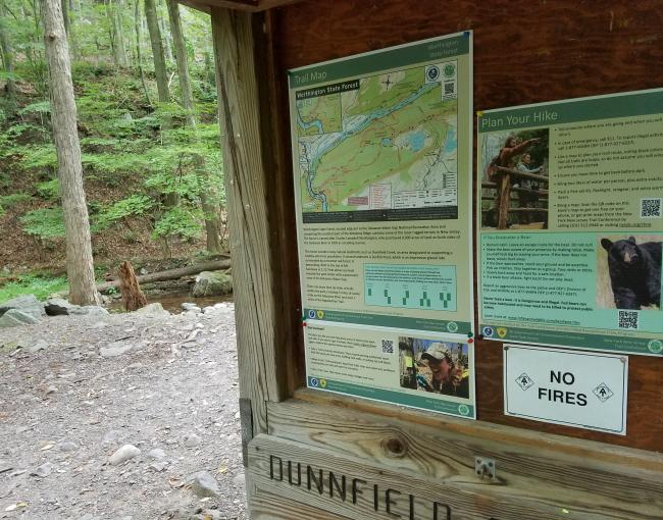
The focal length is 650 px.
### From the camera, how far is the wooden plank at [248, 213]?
1.76 m

